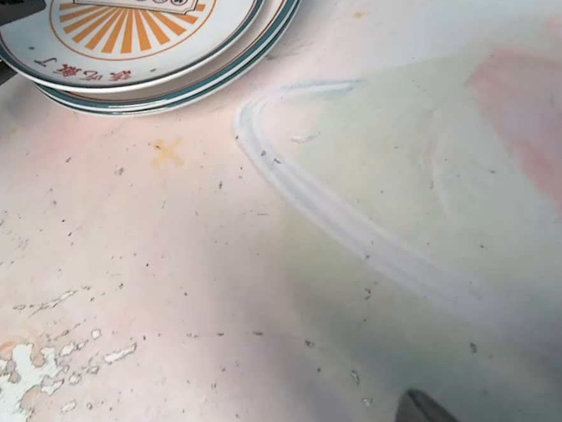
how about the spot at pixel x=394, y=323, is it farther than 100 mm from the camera yep
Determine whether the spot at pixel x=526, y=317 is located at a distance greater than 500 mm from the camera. nope
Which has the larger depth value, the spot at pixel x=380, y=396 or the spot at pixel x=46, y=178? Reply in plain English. The spot at pixel x=46, y=178 is deeper.
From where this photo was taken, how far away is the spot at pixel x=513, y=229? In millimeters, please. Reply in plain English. Somewhere near 225 mm.
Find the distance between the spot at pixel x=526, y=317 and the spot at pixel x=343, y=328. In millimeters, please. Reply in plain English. Looks like 72 mm.
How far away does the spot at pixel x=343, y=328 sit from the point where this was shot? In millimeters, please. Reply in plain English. 208 mm or so.
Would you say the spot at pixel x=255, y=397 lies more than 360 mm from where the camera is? nope
